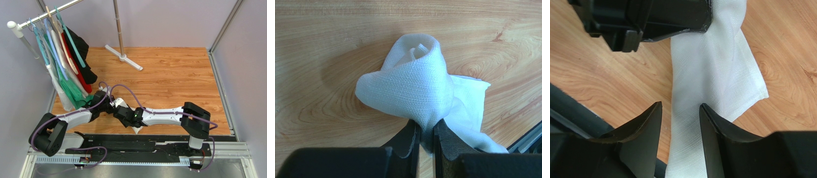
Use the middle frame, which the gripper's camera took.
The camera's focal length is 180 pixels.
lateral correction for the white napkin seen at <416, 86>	Left by 7 millimetres
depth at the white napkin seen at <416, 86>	111 millimetres
